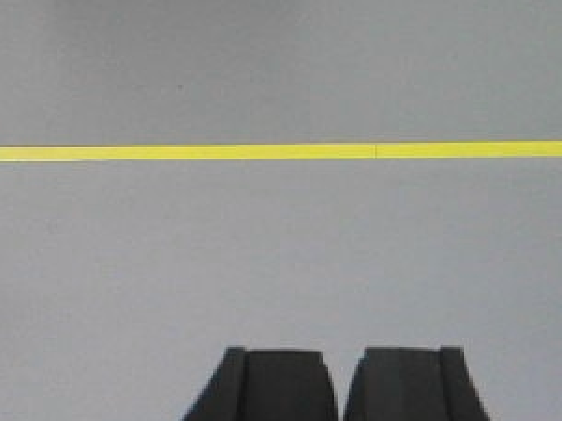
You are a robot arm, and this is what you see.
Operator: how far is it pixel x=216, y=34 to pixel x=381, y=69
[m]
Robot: 0.45 m.
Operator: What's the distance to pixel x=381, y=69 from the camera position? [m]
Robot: 2.00 m.
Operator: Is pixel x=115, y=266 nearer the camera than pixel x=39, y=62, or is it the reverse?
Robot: Pixel x=115, y=266.
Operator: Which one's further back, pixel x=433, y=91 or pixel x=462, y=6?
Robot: Pixel x=462, y=6.
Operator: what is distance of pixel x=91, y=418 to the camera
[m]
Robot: 1.28 m.
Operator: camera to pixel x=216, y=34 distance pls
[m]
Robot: 2.22 m.
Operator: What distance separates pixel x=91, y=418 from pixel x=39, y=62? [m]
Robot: 1.14 m.
